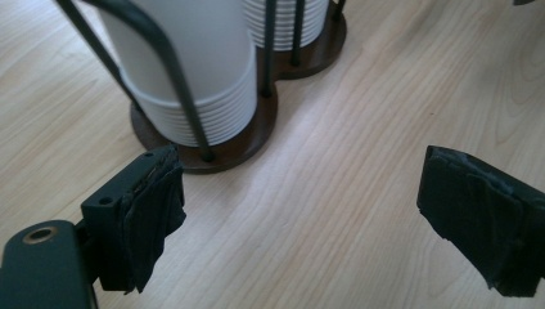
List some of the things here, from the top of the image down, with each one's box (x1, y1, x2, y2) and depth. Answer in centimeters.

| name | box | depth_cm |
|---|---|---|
| white paper cup | [100, 0, 251, 100] | 12.3 |
| cup holder rack | [57, 0, 347, 174] | 18.1 |

